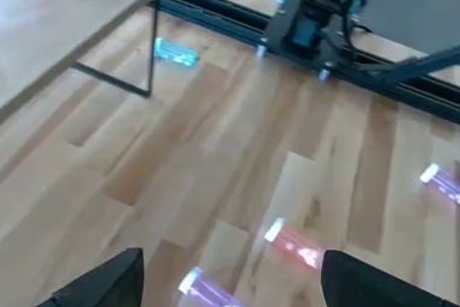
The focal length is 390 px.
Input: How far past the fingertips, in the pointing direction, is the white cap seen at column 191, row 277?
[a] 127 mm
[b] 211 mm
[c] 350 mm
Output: b
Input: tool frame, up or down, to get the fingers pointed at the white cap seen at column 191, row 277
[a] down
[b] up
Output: a
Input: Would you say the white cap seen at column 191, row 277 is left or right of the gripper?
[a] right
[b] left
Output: b
